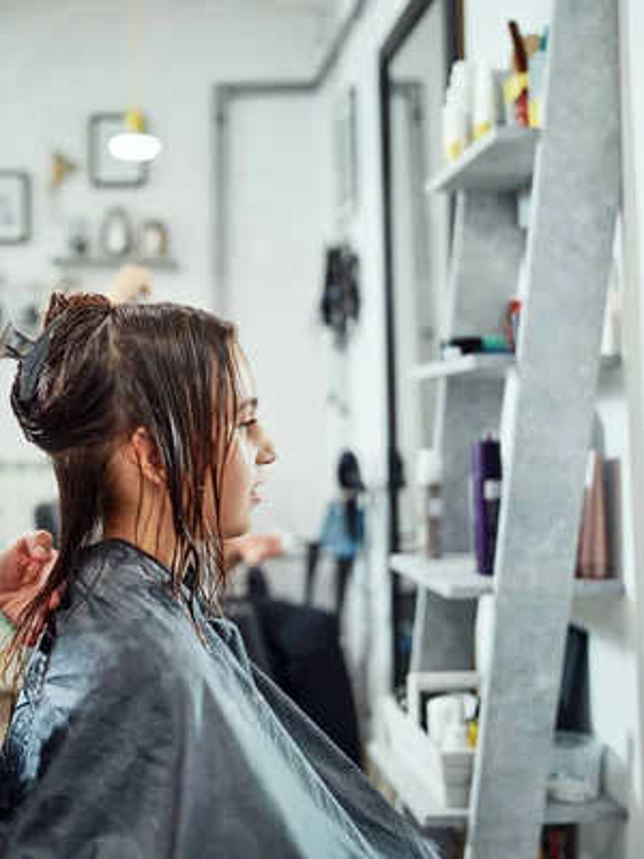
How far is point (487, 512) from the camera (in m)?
2.12
